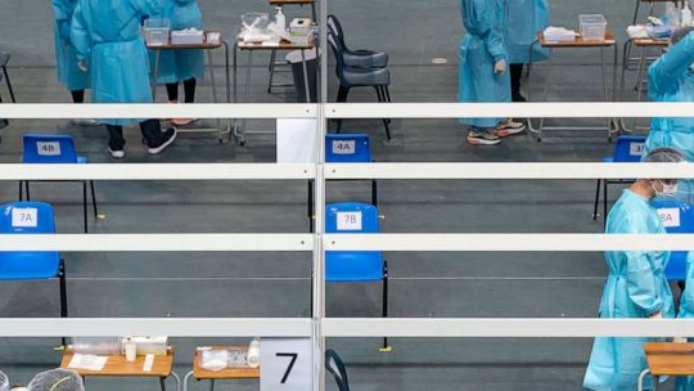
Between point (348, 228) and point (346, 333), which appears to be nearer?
point (346, 333)

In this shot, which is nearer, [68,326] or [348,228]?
[68,326]

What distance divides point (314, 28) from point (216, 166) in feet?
20.9

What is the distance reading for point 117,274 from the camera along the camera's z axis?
425 inches

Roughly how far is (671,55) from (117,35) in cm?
433

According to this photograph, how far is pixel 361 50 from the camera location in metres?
13.7

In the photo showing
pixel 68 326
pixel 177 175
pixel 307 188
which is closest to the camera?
pixel 68 326

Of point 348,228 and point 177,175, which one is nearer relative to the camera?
point 177,175

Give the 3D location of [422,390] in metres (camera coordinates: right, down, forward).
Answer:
(0.44, 1.15, 9.42)

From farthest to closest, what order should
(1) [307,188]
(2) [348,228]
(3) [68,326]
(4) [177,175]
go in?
(1) [307,188] > (2) [348,228] > (4) [177,175] > (3) [68,326]

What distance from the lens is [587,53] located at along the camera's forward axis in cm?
1610

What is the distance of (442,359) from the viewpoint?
9803 millimetres

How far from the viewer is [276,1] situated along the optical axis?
1487 cm

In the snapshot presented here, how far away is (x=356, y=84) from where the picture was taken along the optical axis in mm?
12935

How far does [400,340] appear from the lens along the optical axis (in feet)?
33.1

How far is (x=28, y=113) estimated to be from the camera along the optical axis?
314 inches

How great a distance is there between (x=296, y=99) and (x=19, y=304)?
13.8 feet

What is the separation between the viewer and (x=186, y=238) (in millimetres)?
6256

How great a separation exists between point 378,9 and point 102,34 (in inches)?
214

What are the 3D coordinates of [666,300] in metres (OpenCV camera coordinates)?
(1.69, 0.56, 8.50)

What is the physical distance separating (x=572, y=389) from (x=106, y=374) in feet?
9.72

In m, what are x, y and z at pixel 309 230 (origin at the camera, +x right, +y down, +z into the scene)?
(-0.28, 0.26, 11.58)

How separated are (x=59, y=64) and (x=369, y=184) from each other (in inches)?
121
